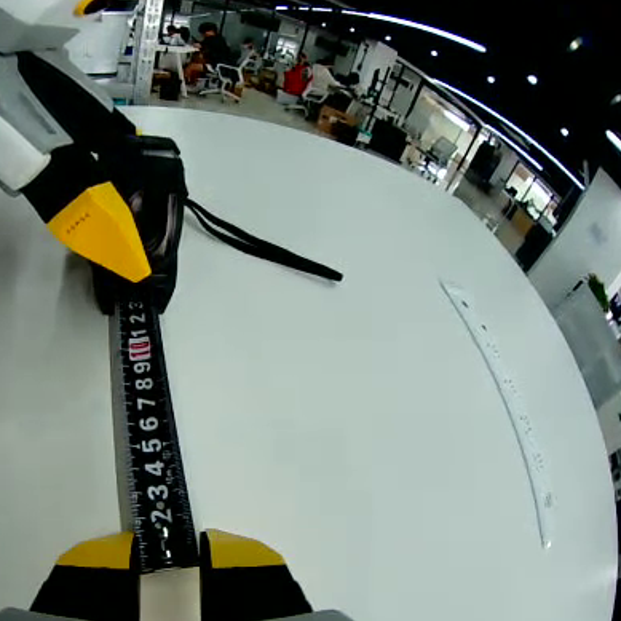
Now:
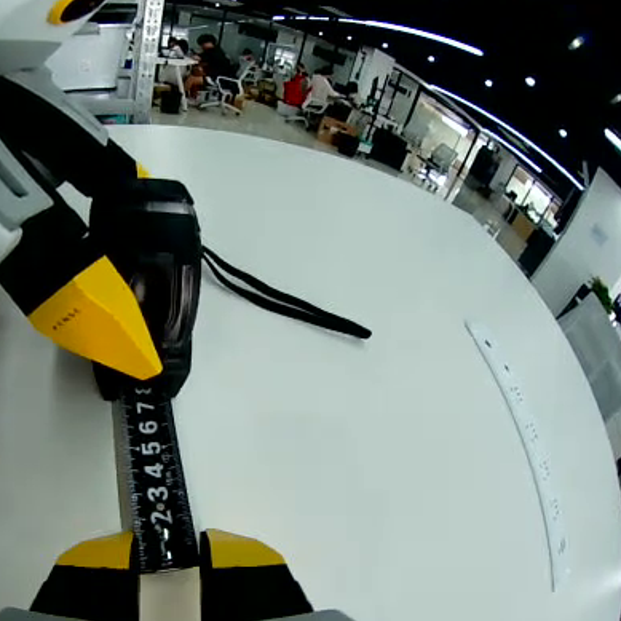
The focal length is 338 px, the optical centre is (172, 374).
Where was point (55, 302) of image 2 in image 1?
[70, 209]
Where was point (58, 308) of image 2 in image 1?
[72, 214]
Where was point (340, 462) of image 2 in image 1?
[314, 378]
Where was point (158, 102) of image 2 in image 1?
[158, 89]
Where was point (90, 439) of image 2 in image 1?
[87, 347]
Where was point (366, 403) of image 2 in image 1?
[338, 334]
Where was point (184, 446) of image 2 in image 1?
[170, 353]
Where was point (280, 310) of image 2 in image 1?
[258, 254]
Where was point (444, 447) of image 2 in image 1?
[418, 383]
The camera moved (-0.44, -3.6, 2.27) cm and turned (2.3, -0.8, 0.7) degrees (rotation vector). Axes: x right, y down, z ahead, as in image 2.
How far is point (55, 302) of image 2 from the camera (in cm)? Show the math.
In image 1: (70, 209)
Lens distortion: too large to triangulate
Depth by eye ≈ 9.3 cm
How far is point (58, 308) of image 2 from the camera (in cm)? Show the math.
In image 1: (72, 214)
Lens distortion: too large to triangulate
Depth by eye ≈ 9.5 cm
